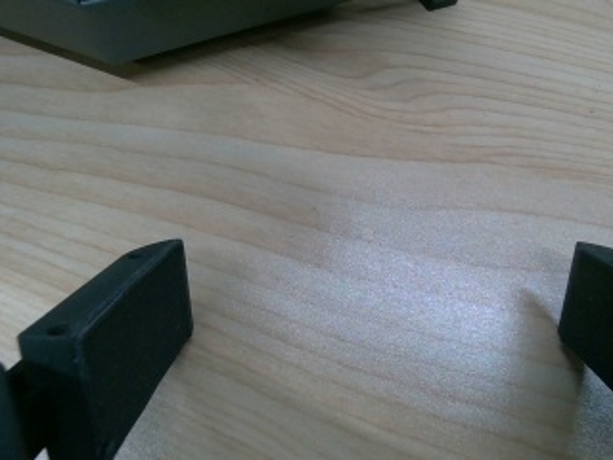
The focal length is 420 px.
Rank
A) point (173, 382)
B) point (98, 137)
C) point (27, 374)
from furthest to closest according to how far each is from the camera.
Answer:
point (98, 137)
point (173, 382)
point (27, 374)

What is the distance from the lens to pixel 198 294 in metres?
0.073

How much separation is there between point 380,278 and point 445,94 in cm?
4.8

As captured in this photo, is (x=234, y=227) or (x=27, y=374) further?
(x=234, y=227)

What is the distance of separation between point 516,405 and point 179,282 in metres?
0.053

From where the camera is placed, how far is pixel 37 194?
3.34 inches

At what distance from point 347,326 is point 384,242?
0.017 metres

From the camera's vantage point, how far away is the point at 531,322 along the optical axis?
6.7 centimetres

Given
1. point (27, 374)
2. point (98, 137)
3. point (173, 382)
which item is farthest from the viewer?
point (98, 137)

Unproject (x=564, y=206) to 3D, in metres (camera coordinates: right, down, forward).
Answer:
(0.050, -0.005, 0.077)

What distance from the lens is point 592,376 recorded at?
0.062 meters

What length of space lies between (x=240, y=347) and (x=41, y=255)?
1.61 inches

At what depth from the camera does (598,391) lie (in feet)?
0.199

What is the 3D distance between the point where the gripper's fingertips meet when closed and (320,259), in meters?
0.040

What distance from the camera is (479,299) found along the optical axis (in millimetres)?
69

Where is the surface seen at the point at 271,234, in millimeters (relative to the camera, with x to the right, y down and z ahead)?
(-6, 1, 78)

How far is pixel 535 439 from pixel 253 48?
0.098 metres

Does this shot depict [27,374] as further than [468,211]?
No

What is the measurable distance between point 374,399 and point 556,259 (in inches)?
1.63

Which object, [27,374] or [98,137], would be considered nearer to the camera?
[27,374]

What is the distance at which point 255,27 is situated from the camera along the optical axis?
0.106m

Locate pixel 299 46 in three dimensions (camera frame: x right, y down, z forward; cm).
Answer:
(-0.1, -4.5, 10.2)

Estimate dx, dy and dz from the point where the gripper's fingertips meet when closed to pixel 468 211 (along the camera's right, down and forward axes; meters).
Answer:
(0.013, -0.010, -0.034)

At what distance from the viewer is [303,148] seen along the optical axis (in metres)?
0.087

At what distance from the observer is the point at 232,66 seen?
0.100 meters

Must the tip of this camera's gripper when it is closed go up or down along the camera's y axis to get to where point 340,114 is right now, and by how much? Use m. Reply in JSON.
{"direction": "up", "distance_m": 0.032}

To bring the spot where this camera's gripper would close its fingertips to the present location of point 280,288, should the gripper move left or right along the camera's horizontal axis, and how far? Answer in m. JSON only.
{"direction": "left", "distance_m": 0.022}
